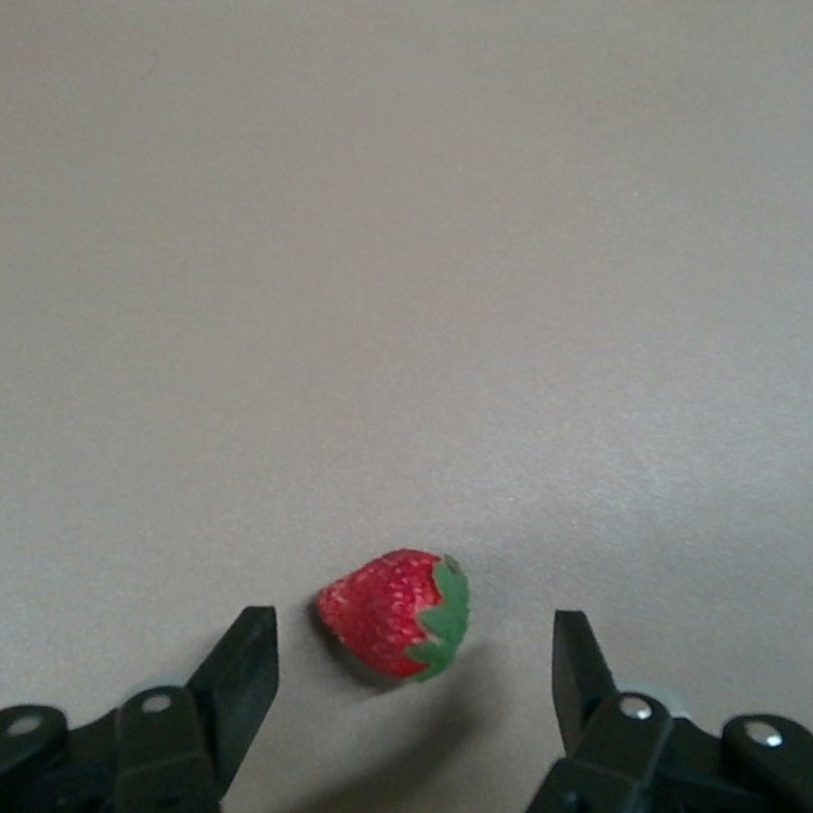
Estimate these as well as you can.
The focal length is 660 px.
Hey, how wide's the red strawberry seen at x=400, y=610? My estimate is 3.2 centimeters.
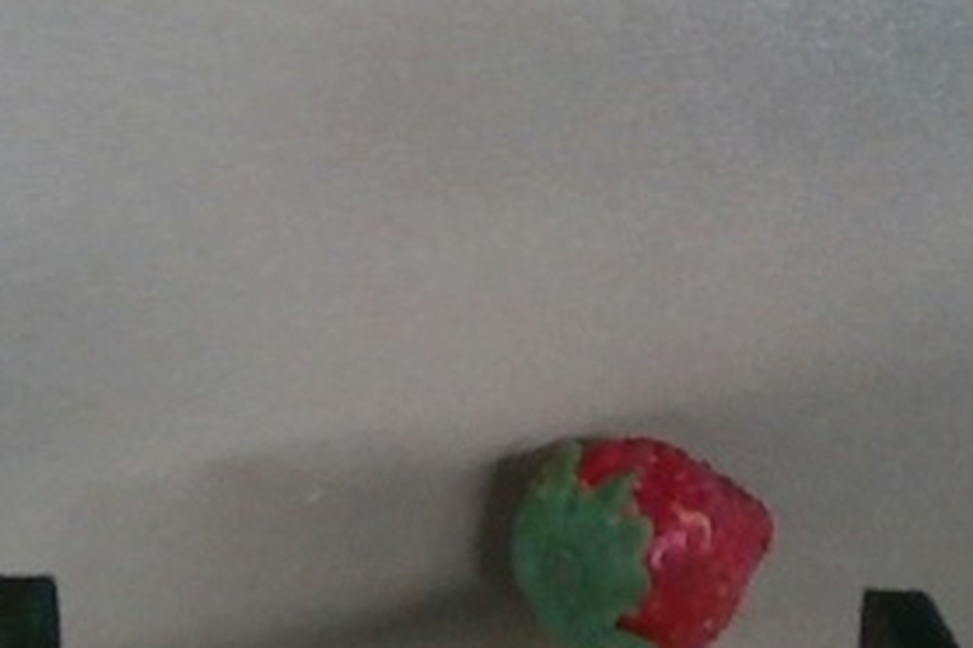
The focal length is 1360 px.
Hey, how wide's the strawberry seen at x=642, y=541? My estimate is 3.2 centimeters.
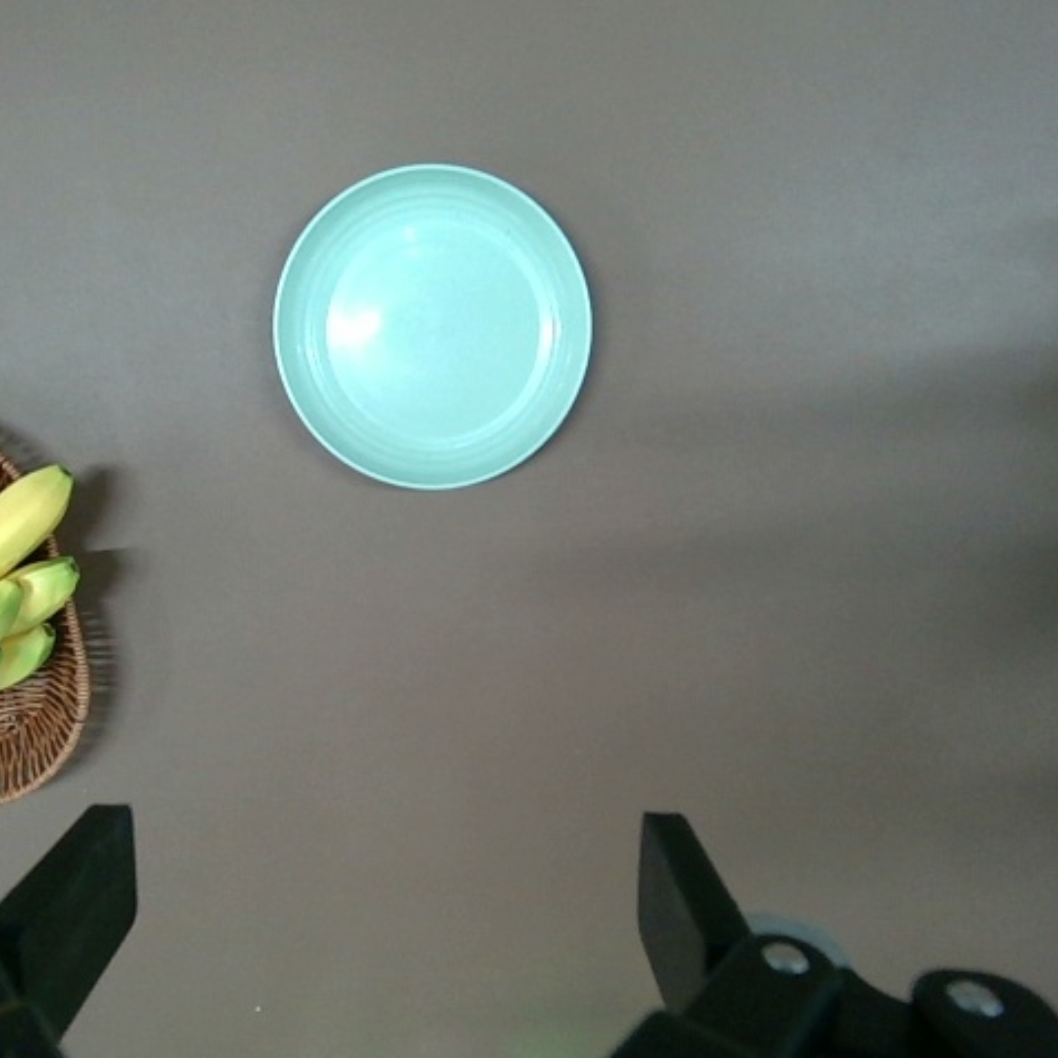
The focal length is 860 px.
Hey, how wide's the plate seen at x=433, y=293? My estimate is 19.8 centimeters.
